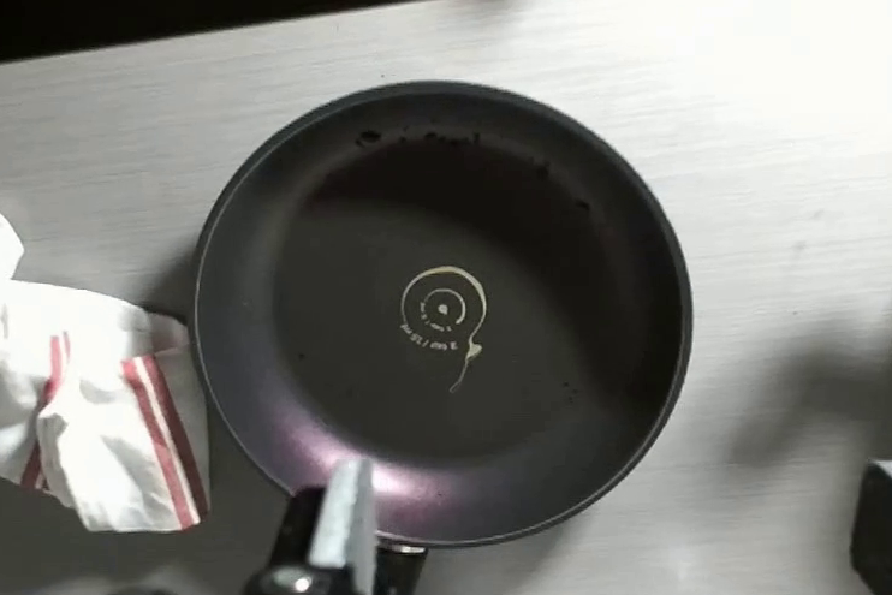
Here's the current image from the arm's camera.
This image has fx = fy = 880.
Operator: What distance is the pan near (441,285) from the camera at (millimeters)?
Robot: 578 mm.
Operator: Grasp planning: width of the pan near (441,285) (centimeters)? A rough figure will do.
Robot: 30 cm.
